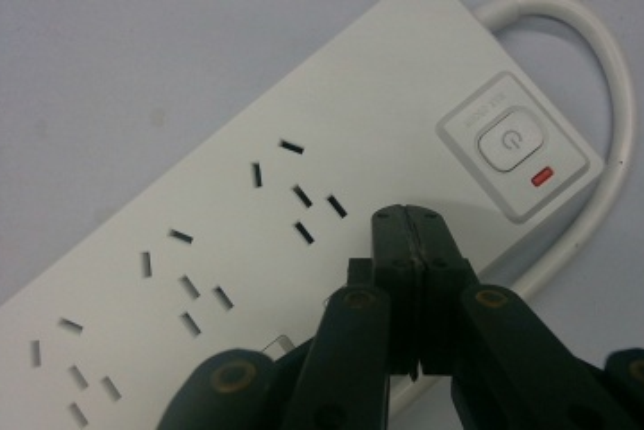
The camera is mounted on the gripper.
Turned a quarter turn clockwise, would the power strip sit above the power button at (510, 140) in the picture?
Yes.
If the arm must approach the power button at (510, 140) from the side without crossing over the power strip in the image, should it come from the right or left?
Right.
